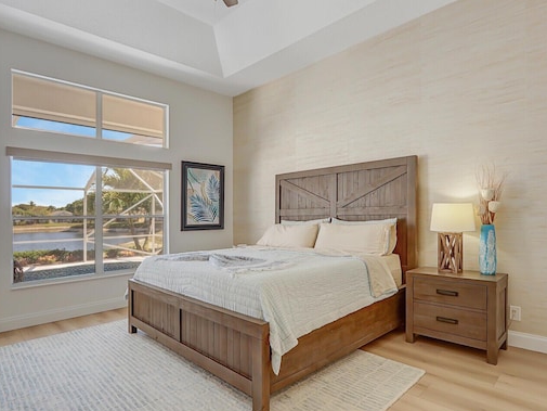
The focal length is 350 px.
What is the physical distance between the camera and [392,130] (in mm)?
3868

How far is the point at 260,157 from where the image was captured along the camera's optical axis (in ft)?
17.9

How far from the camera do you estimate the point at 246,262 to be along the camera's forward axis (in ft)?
9.73

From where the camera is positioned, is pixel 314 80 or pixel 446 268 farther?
pixel 314 80

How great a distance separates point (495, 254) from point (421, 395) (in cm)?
141

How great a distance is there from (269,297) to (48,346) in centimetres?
237

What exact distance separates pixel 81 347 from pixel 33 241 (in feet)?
5.31

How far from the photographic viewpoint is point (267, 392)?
205cm

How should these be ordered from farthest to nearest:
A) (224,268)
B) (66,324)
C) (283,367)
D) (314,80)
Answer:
(314,80) → (66,324) → (224,268) → (283,367)

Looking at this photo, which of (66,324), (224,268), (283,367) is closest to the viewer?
(283,367)

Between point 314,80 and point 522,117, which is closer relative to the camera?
point 522,117

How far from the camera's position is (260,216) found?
547cm

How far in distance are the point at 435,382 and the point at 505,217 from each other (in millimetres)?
1586

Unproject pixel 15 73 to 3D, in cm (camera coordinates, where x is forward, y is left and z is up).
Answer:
(391, 284, 146)

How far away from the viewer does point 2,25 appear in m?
3.69

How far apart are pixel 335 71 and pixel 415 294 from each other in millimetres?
2860

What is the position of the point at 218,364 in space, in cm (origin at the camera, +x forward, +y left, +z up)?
(240, 38, -109)

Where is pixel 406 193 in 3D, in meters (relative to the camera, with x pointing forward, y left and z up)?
(3.66, -1.41, 0.13)

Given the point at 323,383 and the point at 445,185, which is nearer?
the point at 323,383

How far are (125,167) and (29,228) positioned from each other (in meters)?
1.29

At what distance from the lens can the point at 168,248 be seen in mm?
5140

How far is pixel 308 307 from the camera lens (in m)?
2.40

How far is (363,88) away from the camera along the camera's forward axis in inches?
163
